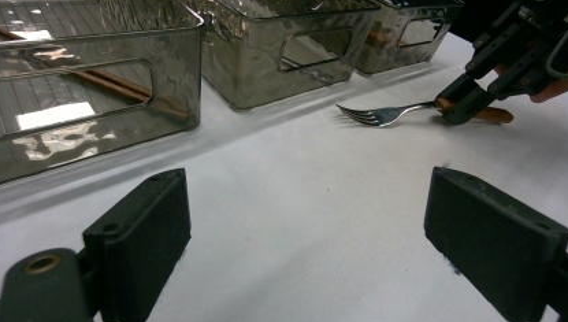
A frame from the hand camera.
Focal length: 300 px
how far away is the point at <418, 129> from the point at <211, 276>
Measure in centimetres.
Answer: 23.0
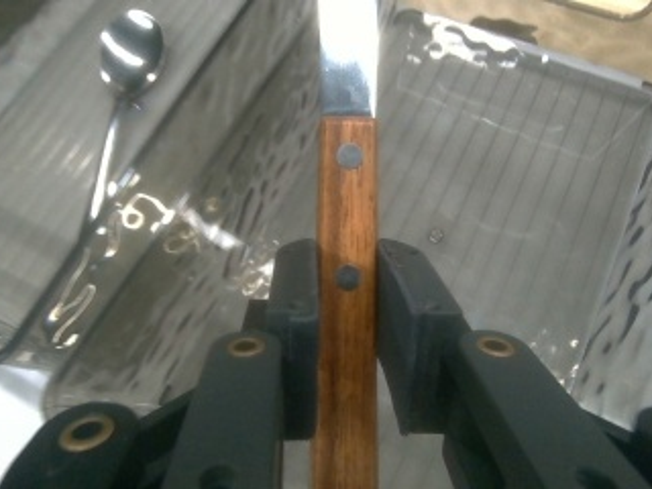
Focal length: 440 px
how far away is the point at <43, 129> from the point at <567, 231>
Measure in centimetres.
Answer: 27.8
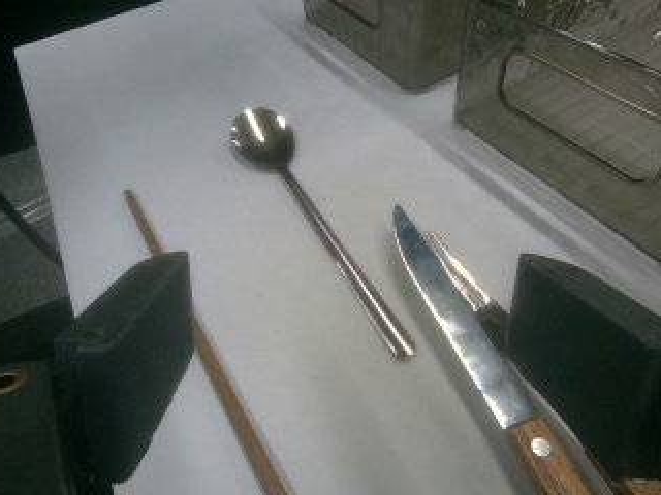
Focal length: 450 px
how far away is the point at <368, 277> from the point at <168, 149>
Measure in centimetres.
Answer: 16.3
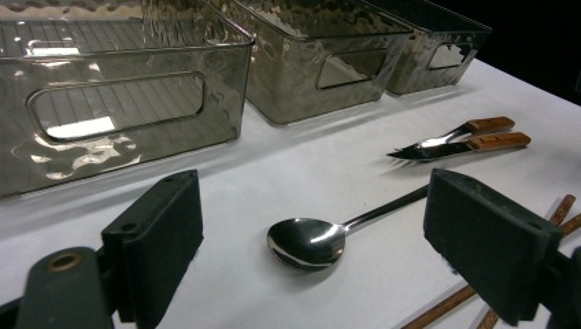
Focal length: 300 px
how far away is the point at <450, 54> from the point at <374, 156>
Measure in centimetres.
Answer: 19.8
